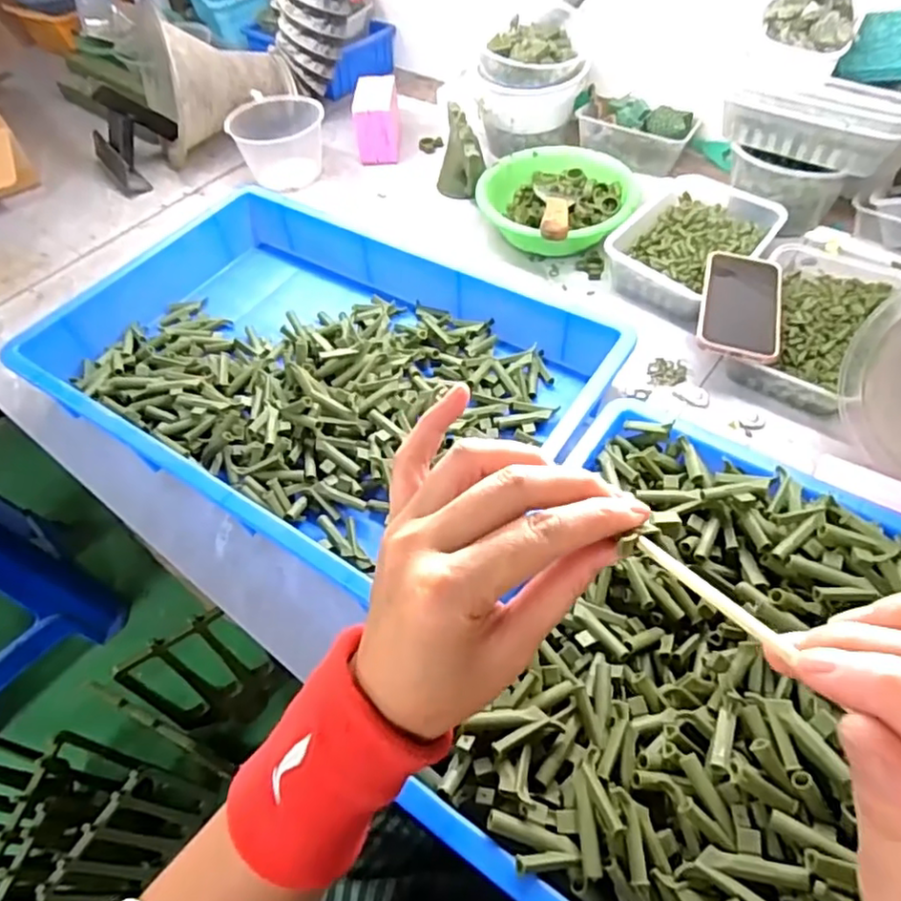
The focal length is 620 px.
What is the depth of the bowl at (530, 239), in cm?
82.2
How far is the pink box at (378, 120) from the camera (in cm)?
96.9
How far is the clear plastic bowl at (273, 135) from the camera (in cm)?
96.5
